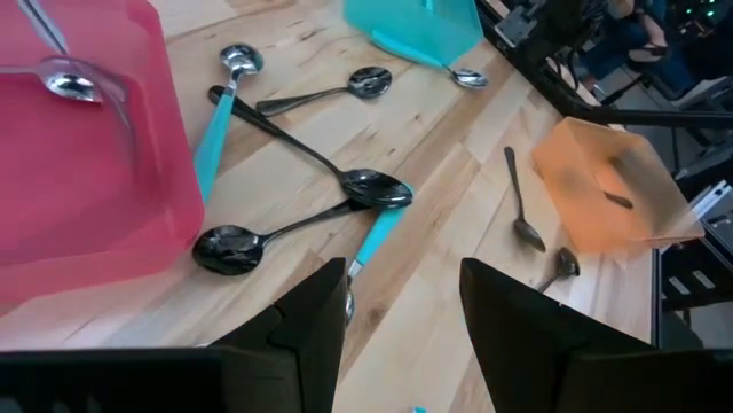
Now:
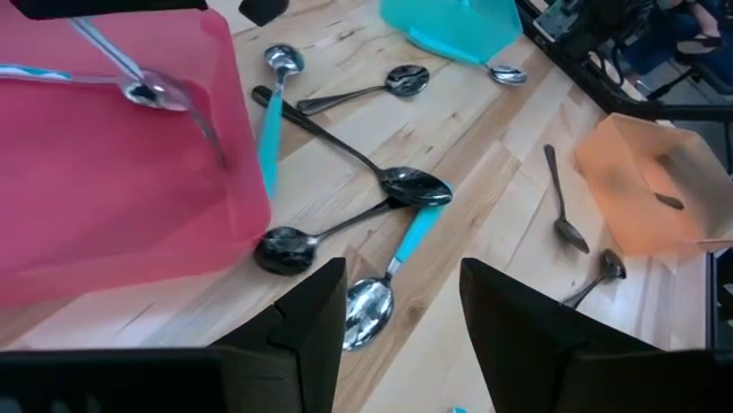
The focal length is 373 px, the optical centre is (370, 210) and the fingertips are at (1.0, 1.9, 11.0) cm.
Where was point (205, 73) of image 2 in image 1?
[137, 67]
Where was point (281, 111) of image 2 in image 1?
[231, 110]
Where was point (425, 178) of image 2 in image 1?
[387, 180]
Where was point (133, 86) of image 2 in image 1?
[56, 77]
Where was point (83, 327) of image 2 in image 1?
[28, 333]
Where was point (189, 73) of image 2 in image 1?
[125, 68]
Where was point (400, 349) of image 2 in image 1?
[361, 351]
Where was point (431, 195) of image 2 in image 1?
[390, 197]
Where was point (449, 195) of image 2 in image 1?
[410, 197]
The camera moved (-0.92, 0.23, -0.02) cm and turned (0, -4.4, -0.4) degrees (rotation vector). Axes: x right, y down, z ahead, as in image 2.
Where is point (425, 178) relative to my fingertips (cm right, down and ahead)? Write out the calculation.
In image 1: (387, 180)
Lens distortion: small
With the camera's turn undone = (387, 180) rotated by (0, 4.4, 0.4) degrees = (416, 180)
Shift in x = 416 - 425 = -9 px, too small to triangulate
Depth ≈ 34.6 cm
Right of the camera = (x - centre x) * depth / focal length = (425 - 370) * 34.6 / 373 = 5.1 cm
Down from the camera = (y - centre y) * depth / focal length = (178 - 210) * 34.6 / 373 = -3.0 cm
From the fingertips = (right, down, depth) - fingertips = (5.1, -3.0, 34.6) - (1.0, 1.9, 11.0) = (4.1, -4.9, 23.6) cm
Between the fingers? no
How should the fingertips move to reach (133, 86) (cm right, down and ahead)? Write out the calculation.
In image 1: (56, 77)
Lens distortion: too large to triangulate
Depth ≈ 26.8 cm
Right of the camera ≈ -17.3 cm
Down from the camera ≈ -9.0 cm
From the fingertips = (right, down, depth) - fingertips = (-17.3, -9.0, 26.8) - (1.0, 1.9, 11.0) = (-18.3, -10.9, 15.8) cm
Between the fingers? no
